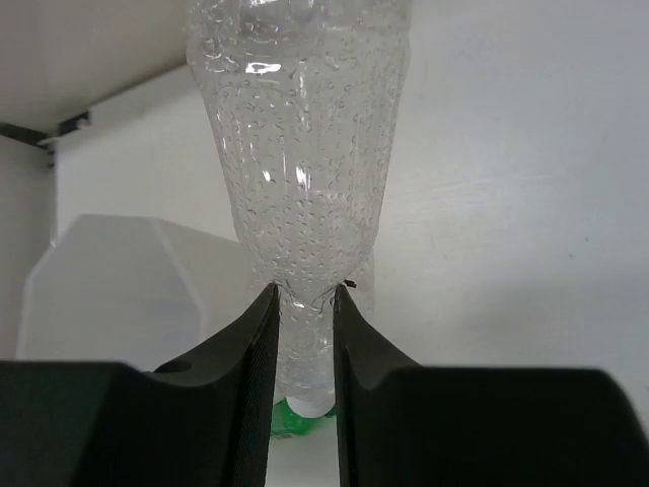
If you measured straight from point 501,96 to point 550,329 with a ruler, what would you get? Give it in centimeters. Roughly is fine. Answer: 26 cm.
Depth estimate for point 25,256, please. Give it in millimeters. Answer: 846 mm.
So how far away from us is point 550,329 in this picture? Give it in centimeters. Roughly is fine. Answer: 41 cm.
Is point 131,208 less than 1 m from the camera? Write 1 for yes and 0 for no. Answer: 1
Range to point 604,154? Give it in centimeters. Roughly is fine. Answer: 40 cm.
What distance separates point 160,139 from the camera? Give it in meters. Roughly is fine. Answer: 0.70 m.
